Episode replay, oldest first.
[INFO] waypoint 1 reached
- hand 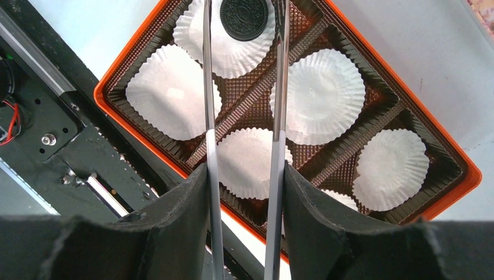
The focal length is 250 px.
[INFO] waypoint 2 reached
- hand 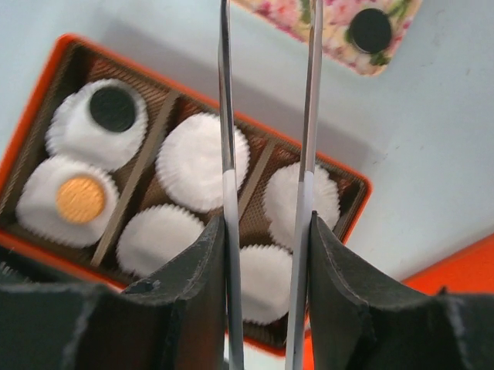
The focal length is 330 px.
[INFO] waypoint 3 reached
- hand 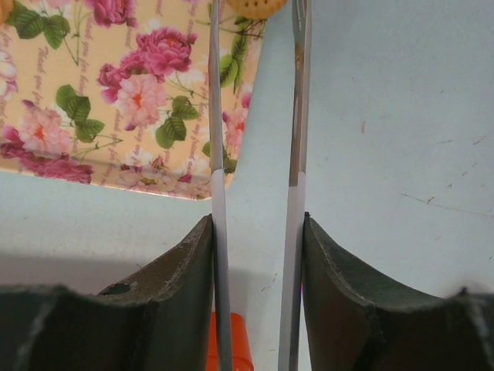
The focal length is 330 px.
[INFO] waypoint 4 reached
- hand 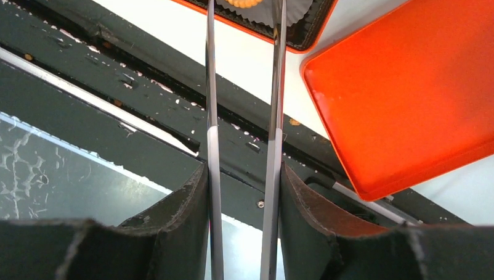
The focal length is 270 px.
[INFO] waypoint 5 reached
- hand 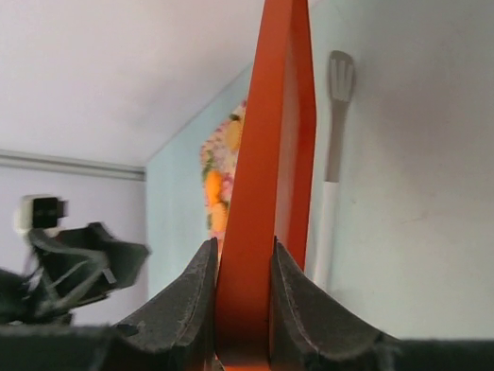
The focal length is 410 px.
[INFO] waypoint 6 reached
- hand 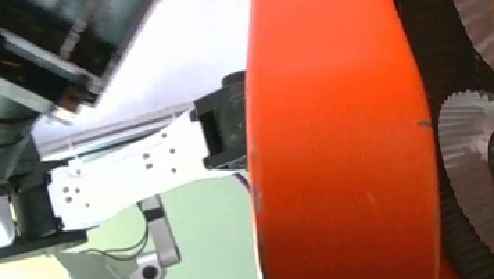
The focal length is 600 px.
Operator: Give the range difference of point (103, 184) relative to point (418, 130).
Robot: ~56.9 centimeters.
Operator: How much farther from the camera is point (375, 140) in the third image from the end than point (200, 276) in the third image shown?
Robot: 21.5 centimeters.
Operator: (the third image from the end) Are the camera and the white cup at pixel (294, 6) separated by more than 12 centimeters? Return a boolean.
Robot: True
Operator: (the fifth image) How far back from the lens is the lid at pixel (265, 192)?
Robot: ~13.7 centimeters.
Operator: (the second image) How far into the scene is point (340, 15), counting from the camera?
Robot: ~35.2 centimeters.
